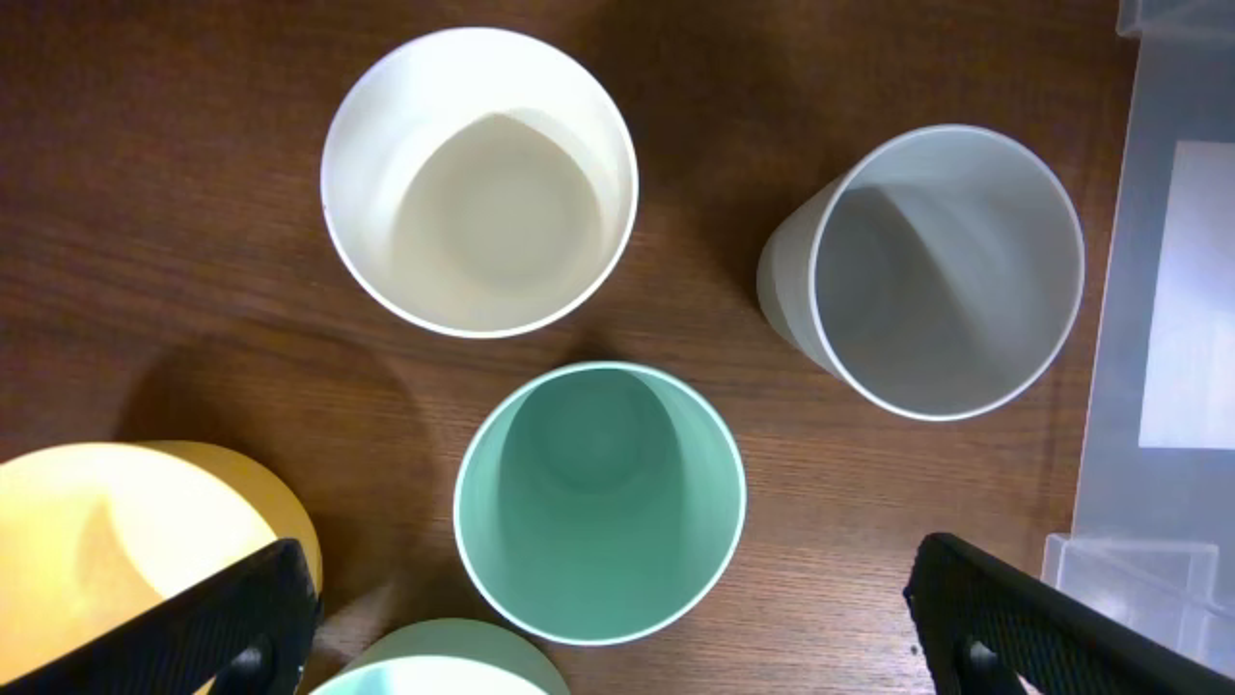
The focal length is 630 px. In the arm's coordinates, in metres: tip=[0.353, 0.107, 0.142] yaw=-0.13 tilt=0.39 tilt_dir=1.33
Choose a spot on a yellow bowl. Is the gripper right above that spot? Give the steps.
Yellow bowl: at (130, 518)
Spot straight below the gripper: (598, 408)
Offset right in the picture ≈ -0.180 m
Offset up in the picture ≈ -0.044 m
Picture right, in the arm's axes = (cos(yaw), sin(yaw)) = (cos(-0.13), sin(-0.13)) = (0.992, -0.130)
Picture up, in the arm's axes = (-sin(yaw), cos(yaw)) = (0.130, 0.992)
Move = offset right × picture right + offset up × picture up = -0.180 × (0.992, -0.130) + (-0.044) × (0.130, 0.992) = (-0.184, -0.020) m
Goal = tip + move = (0.353, 0.107) + (-0.184, -0.020) = (0.169, 0.087) m
Distance to move = √((-0.184)² + (-0.020)²) = 0.185 m
Lined up (within 0.02 m)? 0.185 ≥ 0.02, so no
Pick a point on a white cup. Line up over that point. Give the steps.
White cup: at (923, 261)
Spot straight below the gripper: (598, 408)
Offset right in the picture ≈ 0.118 m
Offset up in the picture ≈ 0.058 m
Picture right, in the arm's axes = (cos(yaw), sin(yaw)) = (cos(-0.13), sin(-0.13)) = (0.992, -0.130)
Picture up, in the arm's axes = (-sin(yaw), cos(yaw)) = (0.130, 0.992)
Move = offset right × picture right + offset up × picture up = 0.118 × (0.992, -0.130) + 0.058 × (0.130, 0.992) = (0.125, 0.042) m
Goal = tip + move = (0.353, 0.107) + (0.125, 0.042) = (0.478, 0.149) m
Distance to move = √(0.125² + 0.042²) = 0.132 m
Already lined up (within 0.02 m)? 0.132 ≥ 0.02, so no
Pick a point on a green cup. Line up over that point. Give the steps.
Green cup: at (603, 479)
Spot straight below the gripper: (598, 408)
Offset right in the picture ≈ 0.002 m
Offset up in the picture ≈ -0.029 m
Picture right, in the arm's axes = (cos(yaw), sin(yaw)) = (cos(-0.13), sin(-0.13)) = (0.992, -0.130)
Picture up, in the arm's axes = (-sin(yaw), cos(yaw)) = (0.130, 0.992)
Move = offset right × picture right + offset up × picture up = 0.002 × (0.992, -0.130) + (-0.029) × (0.130, 0.992) = (-0.002, -0.029) m
Goal = tip + move = (0.353, 0.107) + (-0.002, -0.029) = (0.351, 0.078) m
Distance to move = √((-0.002)² + (-0.029)²) = 0.029 m
Already lined up (within 0.02 m)? 0.029 ≥ 0.02, so no
